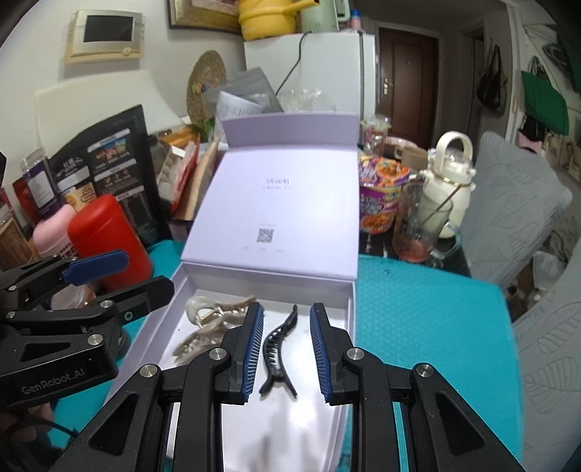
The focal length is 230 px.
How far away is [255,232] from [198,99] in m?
0.449

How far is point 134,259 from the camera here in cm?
29.9

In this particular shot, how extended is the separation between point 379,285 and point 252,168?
0.832ft

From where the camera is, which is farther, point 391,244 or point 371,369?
point 391,244

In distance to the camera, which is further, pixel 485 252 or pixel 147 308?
pixel 485 252

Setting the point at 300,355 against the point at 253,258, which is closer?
the point at 300,355

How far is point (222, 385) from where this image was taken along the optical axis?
6.3 cm

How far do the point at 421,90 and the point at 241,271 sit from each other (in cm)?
379.0

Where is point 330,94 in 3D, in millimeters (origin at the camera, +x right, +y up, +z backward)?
(154, 538, -755)

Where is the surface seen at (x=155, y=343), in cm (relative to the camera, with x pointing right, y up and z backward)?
(-16.1, -12.7, -22.1)

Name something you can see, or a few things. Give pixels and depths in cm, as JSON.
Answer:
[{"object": "black duckbill clip", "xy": [277, 348], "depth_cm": 22.6}]

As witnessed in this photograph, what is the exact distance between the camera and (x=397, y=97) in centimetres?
280.1

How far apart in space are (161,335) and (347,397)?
0.257 m

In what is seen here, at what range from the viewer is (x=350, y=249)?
0.849ft

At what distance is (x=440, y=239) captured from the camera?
381mm

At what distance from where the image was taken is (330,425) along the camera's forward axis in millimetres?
168

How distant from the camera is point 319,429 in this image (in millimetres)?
166

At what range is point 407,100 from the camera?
9.041 feet
